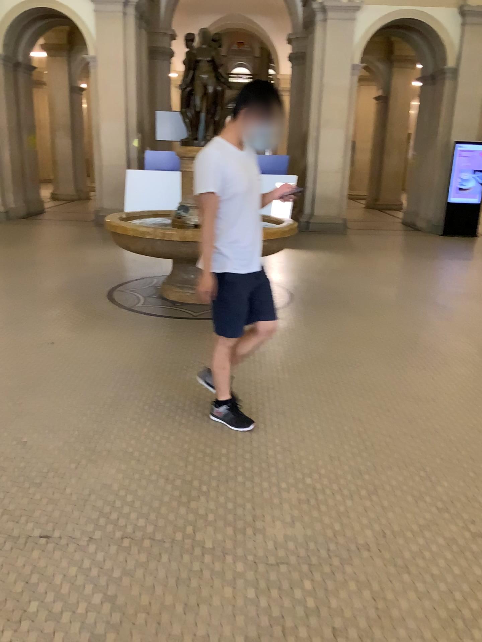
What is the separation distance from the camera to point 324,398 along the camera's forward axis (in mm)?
3311

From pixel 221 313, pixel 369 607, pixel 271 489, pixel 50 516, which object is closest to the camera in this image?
pixel 369 607

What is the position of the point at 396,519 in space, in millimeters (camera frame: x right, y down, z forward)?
(640, 829, 2219)

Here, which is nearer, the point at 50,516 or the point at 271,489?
the point at 50,516

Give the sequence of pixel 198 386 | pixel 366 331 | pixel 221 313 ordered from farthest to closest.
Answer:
1. pixel 366 331
2. pixel 198 386
3. pixel 221 313

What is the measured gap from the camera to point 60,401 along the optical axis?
3176 mm

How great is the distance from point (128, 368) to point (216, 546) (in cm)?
186

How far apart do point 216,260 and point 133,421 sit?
1.04m

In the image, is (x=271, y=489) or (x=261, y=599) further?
(x=271, y=489)

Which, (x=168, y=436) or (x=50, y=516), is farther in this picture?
(x=168, y=436)

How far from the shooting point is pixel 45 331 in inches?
172

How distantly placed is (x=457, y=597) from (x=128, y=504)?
4.26 feet

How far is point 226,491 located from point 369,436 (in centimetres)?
91

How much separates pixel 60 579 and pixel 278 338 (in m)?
2.72

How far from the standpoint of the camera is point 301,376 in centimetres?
364

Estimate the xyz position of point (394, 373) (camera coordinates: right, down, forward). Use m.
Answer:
(1.06, 0.38, 3.72)

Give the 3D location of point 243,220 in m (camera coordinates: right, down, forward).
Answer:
(0.01, -0.48, 2.61)

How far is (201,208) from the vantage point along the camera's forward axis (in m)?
2.43

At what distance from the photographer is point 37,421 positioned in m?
2.93

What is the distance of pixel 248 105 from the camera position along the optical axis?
8.04 ft

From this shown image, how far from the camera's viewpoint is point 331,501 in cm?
232

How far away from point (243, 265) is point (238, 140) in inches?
23.5

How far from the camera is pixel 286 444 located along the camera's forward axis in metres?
2.78
